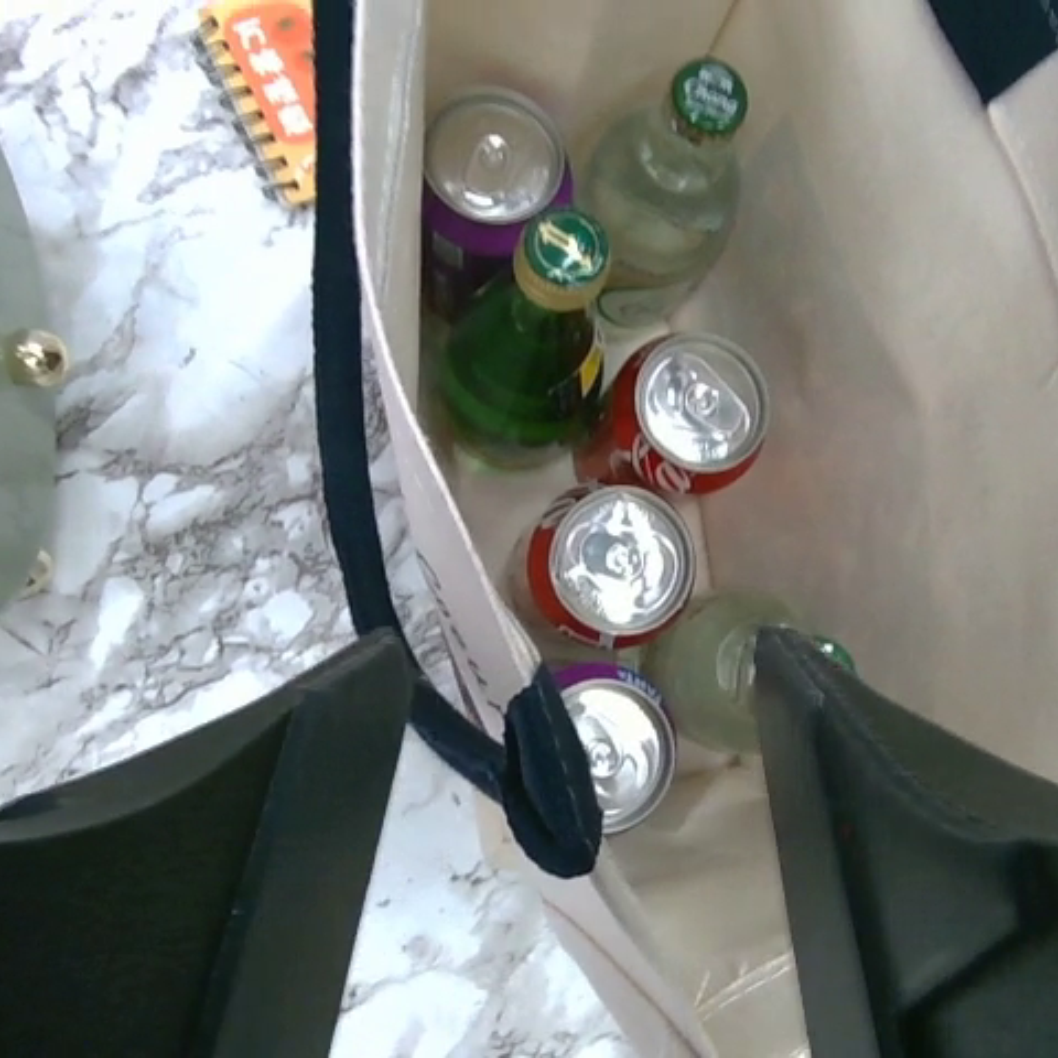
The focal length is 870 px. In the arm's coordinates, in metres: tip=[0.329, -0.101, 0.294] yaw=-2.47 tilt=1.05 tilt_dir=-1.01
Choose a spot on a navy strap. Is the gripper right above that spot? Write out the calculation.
Navy strap: at (536, 772)
Going straight down, the gripper lands at: (491, 674)
Offset right in the picture ≈ -0.005 m, ignoring height (the point only appears right of the landing spot because of the viewpoint)
Offset up in the picture ≈ -0.023 m
Picture right, in the arm's axes = (cos(yaw), sin(yaw)) = (cos(-2.47), sin(-2.47)) = (-0.783, -0.622)
Picture up, in the arm's axes = (-sin(yaw), cos(yaw)) = (0.622, -0.783)
Move = offset right * picture right + offset up * picture up = -0.005 * (-0.783, -0.622) + (-0.023) * (0.622, -0.783) = (-0.010, 0.021) m
New position = tip + move = (0.329, -0.101) + (-0.010, 0.021) = (0.319, -0.080) m
Length of the move = sqrt((-0.010)^2 + 0.021^2) = 0.023 m
Lined up (within 0.02 m)? 0.023 >= 0.02, so no
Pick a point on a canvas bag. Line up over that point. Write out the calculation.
Canvas bag: at (968, 497)
Going straight down, the gripper lands at: (491, 674)
Offset right in the picture ≈ 0.153 m
Offset up in the picture ≈ 0.056 m
Picture right, in the arm's axes = (cos(yaw), sin(yaw)) = (cos(-2.47), sin(-2.47)) = (-0.783, -0.622)
Picture up, in the arm's axes = (-sin(yaw), cos(yaw)) = (0.622, -0.783)
Move = offset right * picture right + offset up * picture up = 0.153 * (-0.783, -0.622) + 0.056 * (0.622, -0.783) = (-0.085, -0.139) m
New position = tip + move = (0.329, -0.101) + (-0.085, -0.139) = (0.244, -0.240) m
Length of the move = sqrt((-0.085)^2 + (-0.139)^2) = 0.163 m
Already lined up (within 0.02 m)? 0.163 >= 0.02, so no
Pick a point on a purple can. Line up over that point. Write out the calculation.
Purple can: at (497, 166)
Going straight down, the gripper lands at: (491, 674)
Offset right in the picture ≈ -0.009 m
Offset up in the picture ≈ 0.187 m
Picture right, in the arm's axes = (cos(yaw), sin(yaw)) = (cos(-2.47), sin(-2.47)) = (-0.783, -0.622)
Picture up, in the arm's axes = (-sin(yaw), cos(yaw)) = (0.622, -0.783)
Move = offset right * picture right + offset up * picture up = -0.009 * (-0.783, -0.622) + 0.187 * (0.622, -0.783) = (0.123, -0.141) m
New position = tip + move = (0.329, -0.101) + (0.123, -0.141) = (0.452, -0.242) m
Length of the move = sqrt(0.123^2 + (-0.141)^2) = 0.187 m
Already lined up (within 0.02 m)? 0.187 >= 0.02, so no
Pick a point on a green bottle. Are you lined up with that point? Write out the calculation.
Green bottle: at (521, 364)
Going straight down, the gripper lands at: (491, 674)
Offset right in the picture ≈ 0.001 m
Offset up in the picture ≈ 0.104 m
Picture right, in the arm's axes = (cos(yaw), sin(yaw)) = (cos(-2.47), sin(-2.47)) = (-0.783, -0.622)
Picture up, in the arm's axes = (-sin(yaw), cos(yaw)) = (0.622, -0.783)
Move = offset right * picture right + offset up * picture up = 0.001 * (-0.783, -0.622) + 0.104 * (0.622, -0.783) = (0.064, -0.082) m
New position = tip + move = (0.329, -0.101) + (0.064, -0.082) = (0.393, -0.183) m
Length of the move = sqrt(0.064^2 + (-0.082)^2) = 0.104 m
Lined up (within 0.02 m)? 0.104 >= 0.02, so no
